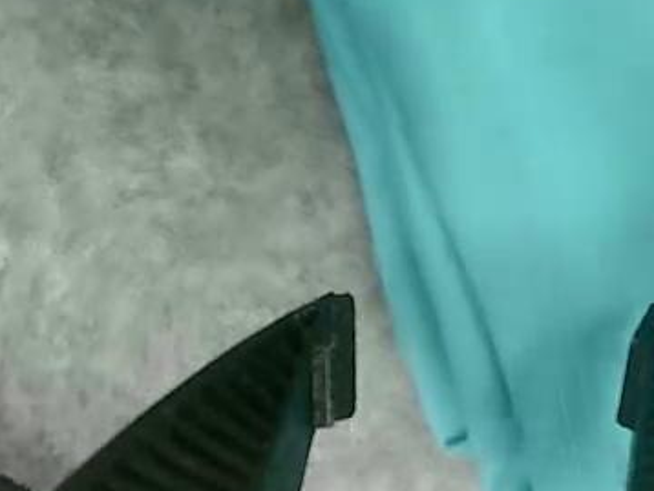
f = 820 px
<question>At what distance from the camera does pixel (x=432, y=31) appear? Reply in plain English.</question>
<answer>Roughly 10.8 cm.</answer>
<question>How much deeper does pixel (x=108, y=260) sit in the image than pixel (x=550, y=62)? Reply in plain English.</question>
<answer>by 4.4 cm</answer>
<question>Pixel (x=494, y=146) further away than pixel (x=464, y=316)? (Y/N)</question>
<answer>N</answer>
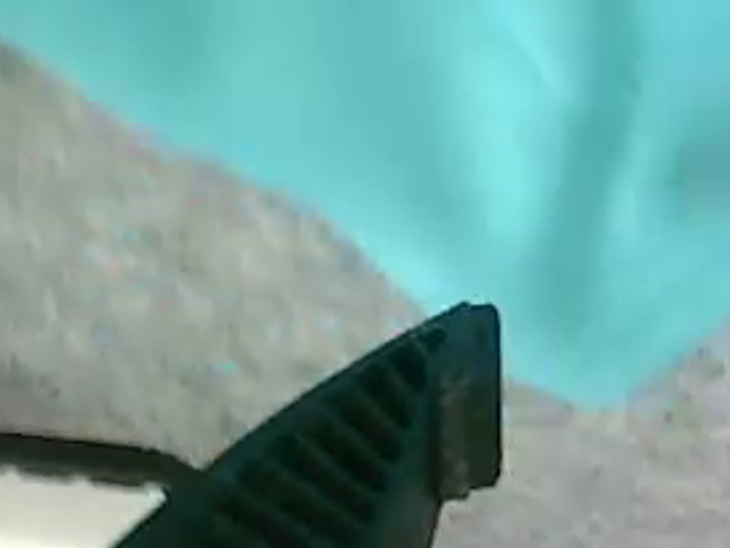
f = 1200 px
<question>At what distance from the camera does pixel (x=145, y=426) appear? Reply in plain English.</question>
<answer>Roughly 24.2 cm.</answer>
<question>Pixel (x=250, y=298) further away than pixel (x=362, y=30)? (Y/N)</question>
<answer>Y</answer>
